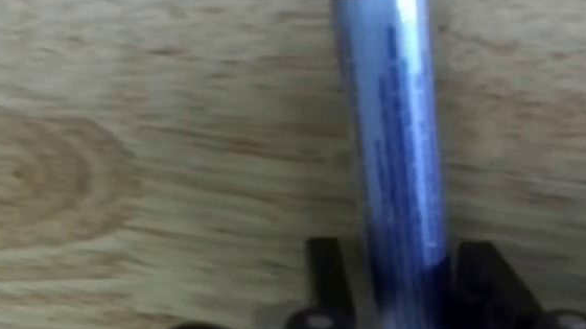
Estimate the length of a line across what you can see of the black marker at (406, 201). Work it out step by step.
Physical size ≈ 1.6 cm
Edges: (365, 206), (444, 198)
Size in the image = sqrt((444 - 365)^2 + (206 - 198)^2) = 79 px
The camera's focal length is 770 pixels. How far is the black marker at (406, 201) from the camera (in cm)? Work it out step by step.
Depth = focal length * physical size / size in the image = 770 * 1.6 / 79 = 15.6 cm
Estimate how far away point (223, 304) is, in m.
0.184
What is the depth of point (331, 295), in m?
0.140
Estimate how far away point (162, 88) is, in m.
0.171
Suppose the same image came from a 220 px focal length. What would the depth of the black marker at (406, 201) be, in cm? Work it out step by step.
Depth = focal length * physical size / size in the image = 220 * 1.6 / 79 = 4.5 cm
